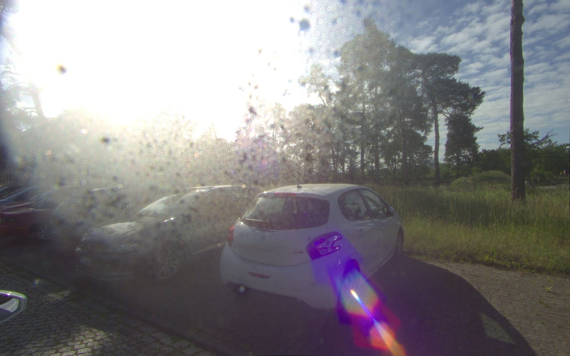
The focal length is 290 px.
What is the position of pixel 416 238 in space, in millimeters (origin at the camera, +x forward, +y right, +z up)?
(6422, 2882, -1179)

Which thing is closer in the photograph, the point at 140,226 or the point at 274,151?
the point at 140,226

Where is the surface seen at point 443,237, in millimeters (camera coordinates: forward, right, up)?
(6179, 3347, -1095)

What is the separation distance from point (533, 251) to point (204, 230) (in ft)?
19.9

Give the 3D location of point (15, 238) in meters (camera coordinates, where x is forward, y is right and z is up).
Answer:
(8.22, -7.61, -1.51)

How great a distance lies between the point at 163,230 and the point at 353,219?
2917 mm

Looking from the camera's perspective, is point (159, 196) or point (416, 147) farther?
point (416, 147)

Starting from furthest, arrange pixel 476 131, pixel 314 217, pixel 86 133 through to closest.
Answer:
1. pixel 476 131
2. pixel 86 133
3. pixel 314 217

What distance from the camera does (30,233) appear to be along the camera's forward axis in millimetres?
7882

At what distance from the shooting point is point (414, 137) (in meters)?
48.7

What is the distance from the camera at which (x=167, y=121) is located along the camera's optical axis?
32239 millimetres

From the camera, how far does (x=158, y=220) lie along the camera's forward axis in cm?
478

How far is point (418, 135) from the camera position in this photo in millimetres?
48863

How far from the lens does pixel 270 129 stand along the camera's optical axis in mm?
62281

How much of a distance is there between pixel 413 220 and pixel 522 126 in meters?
8.23

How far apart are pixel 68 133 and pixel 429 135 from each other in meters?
40.0

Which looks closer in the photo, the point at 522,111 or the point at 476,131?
the point at 522,111

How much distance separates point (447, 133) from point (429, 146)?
266 inches

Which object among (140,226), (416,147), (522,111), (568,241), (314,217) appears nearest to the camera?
(314,217)

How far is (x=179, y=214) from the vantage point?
5002 mm

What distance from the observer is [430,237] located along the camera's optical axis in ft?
18.2

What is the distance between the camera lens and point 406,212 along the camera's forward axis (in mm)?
9101

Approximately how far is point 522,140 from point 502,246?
9251 mm
